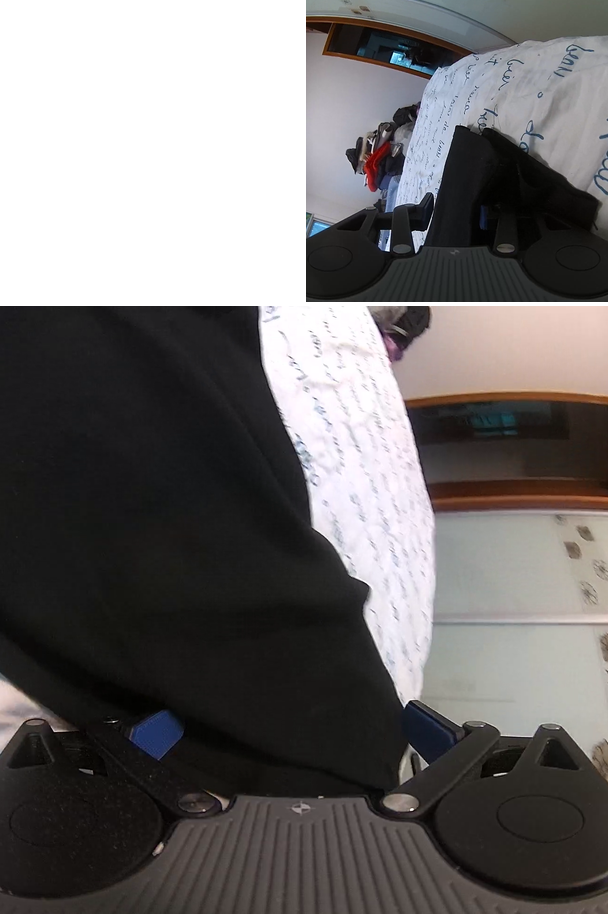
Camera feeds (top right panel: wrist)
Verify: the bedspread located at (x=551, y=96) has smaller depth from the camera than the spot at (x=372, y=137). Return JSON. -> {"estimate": true}
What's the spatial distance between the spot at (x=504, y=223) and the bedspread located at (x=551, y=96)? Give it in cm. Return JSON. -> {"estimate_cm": 7.2}
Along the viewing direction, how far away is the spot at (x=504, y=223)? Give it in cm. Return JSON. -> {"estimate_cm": 7.2}
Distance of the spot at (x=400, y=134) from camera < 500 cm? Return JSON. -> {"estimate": true}
